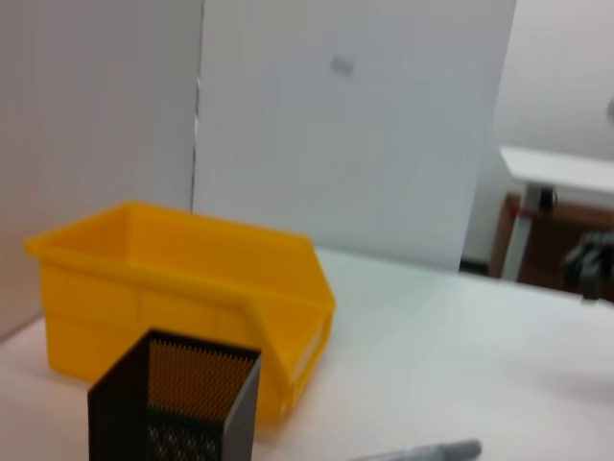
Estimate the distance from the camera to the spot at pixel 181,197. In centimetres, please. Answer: 84.6 centimetres
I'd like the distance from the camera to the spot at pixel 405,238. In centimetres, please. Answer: 82.9 centimetres
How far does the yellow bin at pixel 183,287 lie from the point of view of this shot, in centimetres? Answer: 40.9 centimetres
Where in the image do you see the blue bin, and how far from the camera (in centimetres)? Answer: I don't see a blue bin.
